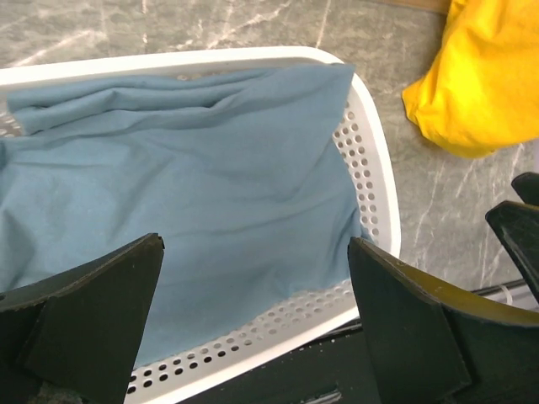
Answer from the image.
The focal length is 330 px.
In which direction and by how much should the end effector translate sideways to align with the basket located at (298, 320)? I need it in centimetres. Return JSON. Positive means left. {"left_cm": -3.2}
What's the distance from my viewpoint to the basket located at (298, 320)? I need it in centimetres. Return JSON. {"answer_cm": 29.1}
